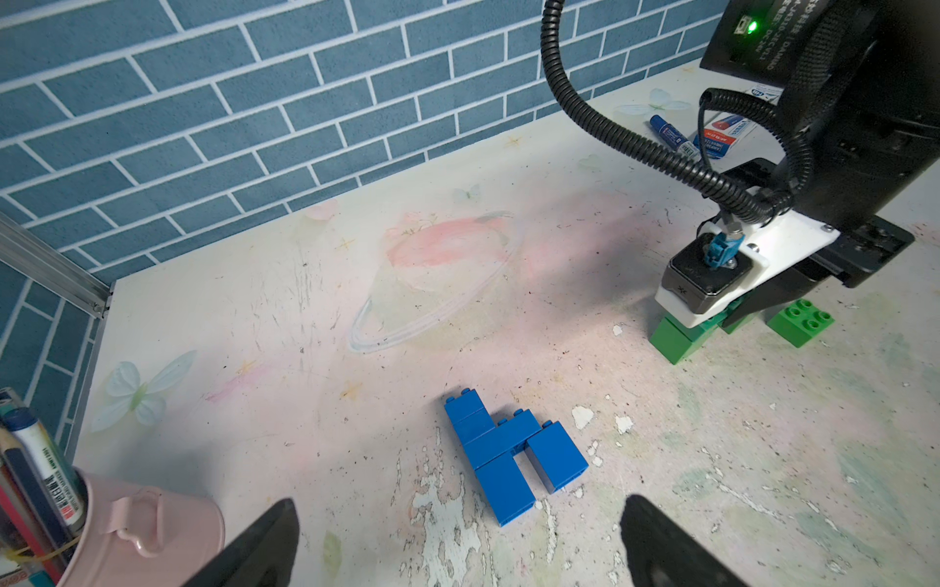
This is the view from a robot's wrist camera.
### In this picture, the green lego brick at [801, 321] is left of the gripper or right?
right

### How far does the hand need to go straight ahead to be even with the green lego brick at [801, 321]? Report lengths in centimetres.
20.6

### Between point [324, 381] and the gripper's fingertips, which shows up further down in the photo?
the gripper's fingertips

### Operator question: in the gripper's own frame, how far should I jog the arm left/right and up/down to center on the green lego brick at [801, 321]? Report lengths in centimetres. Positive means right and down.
31.5, 5.4

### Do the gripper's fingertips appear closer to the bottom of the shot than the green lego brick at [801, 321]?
yes

